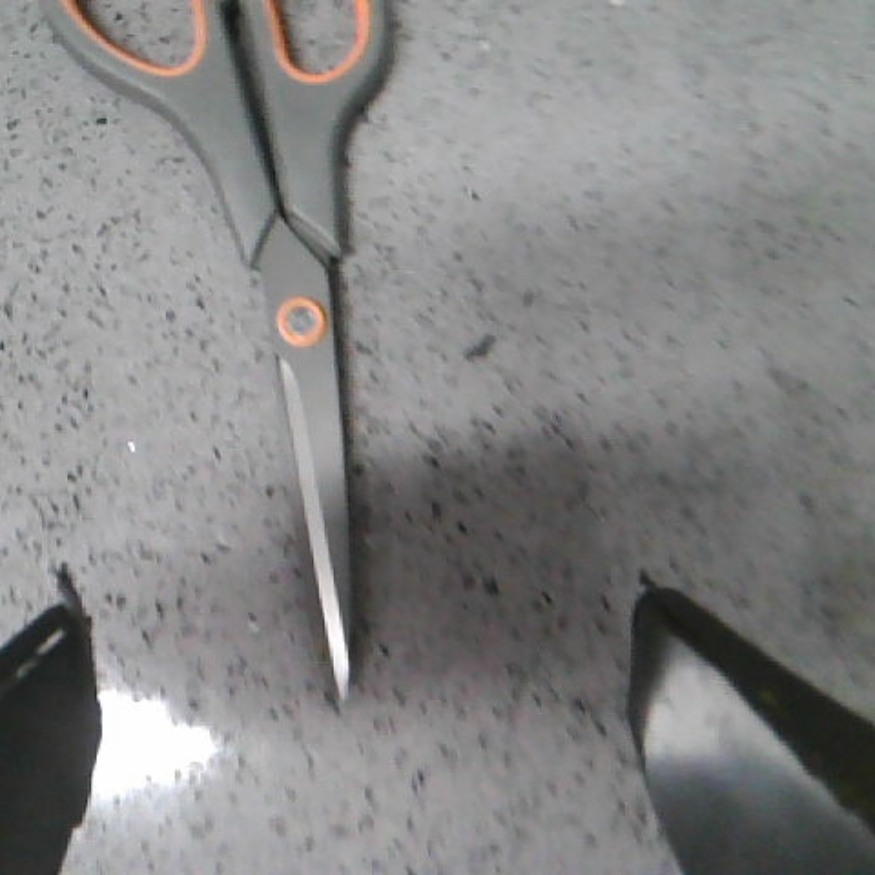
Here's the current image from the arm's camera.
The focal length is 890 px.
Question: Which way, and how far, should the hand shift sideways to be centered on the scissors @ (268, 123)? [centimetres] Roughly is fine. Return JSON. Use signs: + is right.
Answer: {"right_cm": -2}

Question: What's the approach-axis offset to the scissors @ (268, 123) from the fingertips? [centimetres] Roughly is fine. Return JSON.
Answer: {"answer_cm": 12}

